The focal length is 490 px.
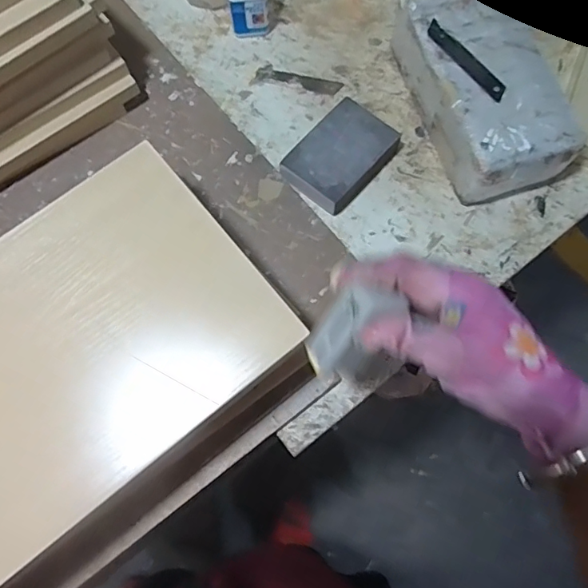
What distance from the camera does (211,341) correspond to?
0.331 m

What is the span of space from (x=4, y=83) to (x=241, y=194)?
21.0cm

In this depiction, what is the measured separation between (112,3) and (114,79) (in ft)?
0.481

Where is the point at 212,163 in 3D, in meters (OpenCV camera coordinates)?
(-0.079, -0.126, 0.474)

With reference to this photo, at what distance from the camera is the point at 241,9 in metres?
0.504

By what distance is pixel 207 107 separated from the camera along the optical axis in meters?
0.494

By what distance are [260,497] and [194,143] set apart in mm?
966

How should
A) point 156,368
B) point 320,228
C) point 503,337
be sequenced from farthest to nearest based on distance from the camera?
point 320,228 > point 156,368 > point 503,337

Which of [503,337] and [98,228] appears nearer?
[503,337]

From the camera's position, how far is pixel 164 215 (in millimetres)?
351

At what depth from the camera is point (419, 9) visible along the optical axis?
1.517 ft

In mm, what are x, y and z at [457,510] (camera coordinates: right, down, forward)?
(400, 531, 1201)

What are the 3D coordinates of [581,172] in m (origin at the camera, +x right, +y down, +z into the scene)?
(0.280, -0.118, 0.480)

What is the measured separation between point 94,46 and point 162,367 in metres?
0.303

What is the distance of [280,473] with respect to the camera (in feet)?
3.971

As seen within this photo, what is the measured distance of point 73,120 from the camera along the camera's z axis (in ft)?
1.502

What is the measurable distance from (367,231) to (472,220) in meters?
0.100

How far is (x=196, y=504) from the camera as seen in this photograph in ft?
3.853

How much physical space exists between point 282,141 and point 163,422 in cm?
31.0

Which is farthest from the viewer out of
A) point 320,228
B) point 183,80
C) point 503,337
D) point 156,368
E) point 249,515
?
point 249,515

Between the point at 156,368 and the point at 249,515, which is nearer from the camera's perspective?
the point at 156,368

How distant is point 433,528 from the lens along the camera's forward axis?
1.216 meters

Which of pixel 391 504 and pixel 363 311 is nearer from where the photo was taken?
pixel 363 311
